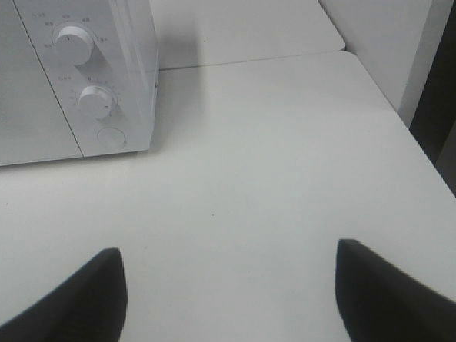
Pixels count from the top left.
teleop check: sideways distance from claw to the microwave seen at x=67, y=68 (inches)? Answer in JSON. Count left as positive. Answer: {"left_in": 6.3}
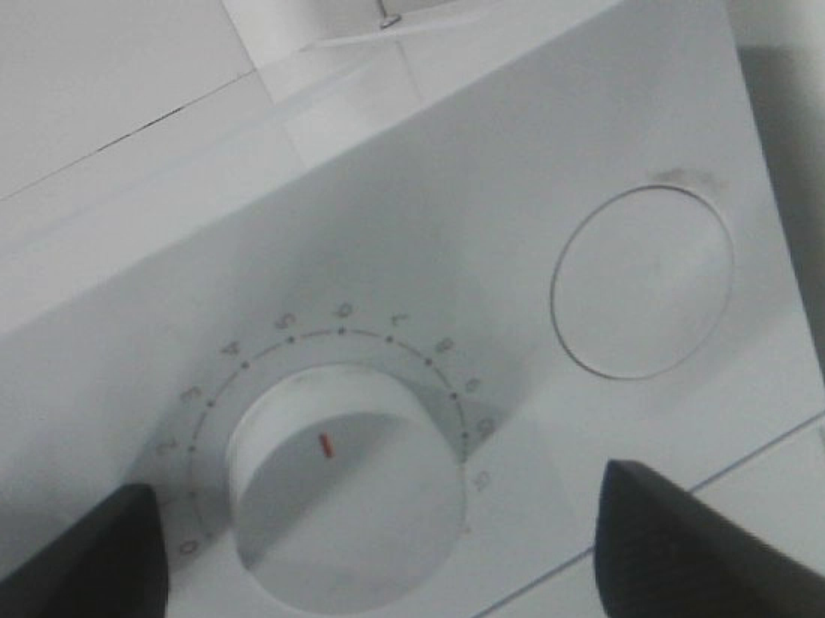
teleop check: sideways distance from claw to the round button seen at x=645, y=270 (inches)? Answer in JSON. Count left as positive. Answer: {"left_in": -2.0}
